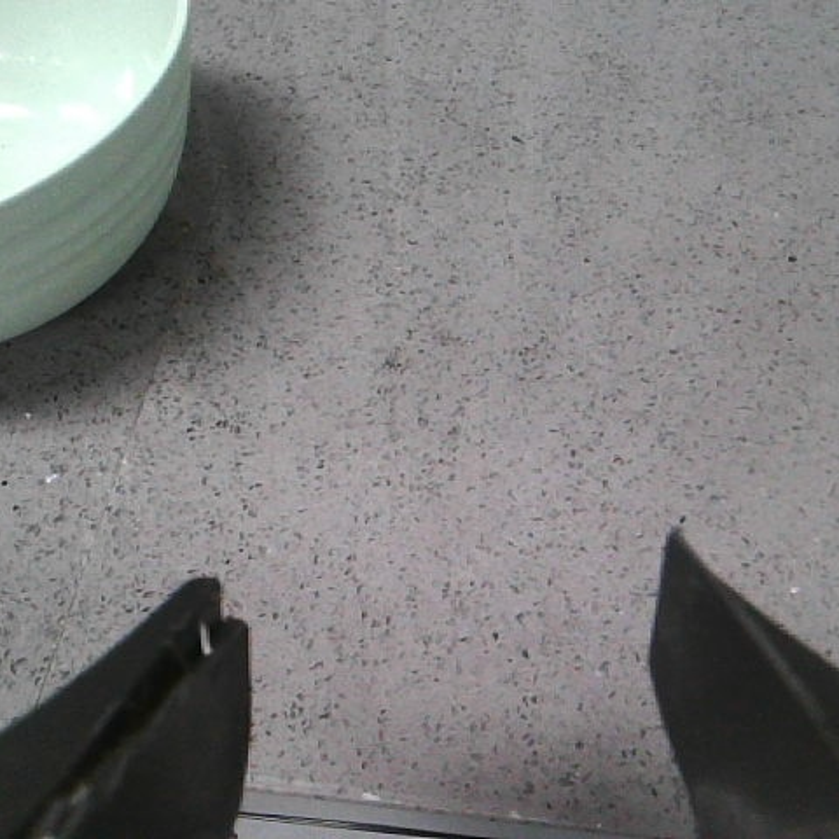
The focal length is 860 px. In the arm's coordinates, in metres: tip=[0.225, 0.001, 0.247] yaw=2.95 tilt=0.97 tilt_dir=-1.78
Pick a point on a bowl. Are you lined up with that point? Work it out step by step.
Bowl: at (32, 114)
Spot straight below the gripper: (434, 819)
Error right in the image ≈ -0.161 m
Error up in the image ≈ 0.255 m
Image right, in the arm's axes = (cos(yaw), sin(yaw)) = (cos(2.95), sin(2.95)) = (-0.982, 0.190)
Image up, in the arm's axes = (-sin(yaw), cos(yaw)) = (-0.190, -0.982)
Move = error right × image right + error up × image up = -0.161 × (-0.982, 0.190) + 0.255 × (-0.190, -0.982) = (0.110, -0.281) m
Goal = tip + move = (0.225, 0.001) + (0.110, -0.281) = (0.335, -0.280) m
Distance to move = √(0.110² + (-0.281)²) = 0.302 m
Lined up (within 0.02 m)? 0.302 ≥ 0.02, so no
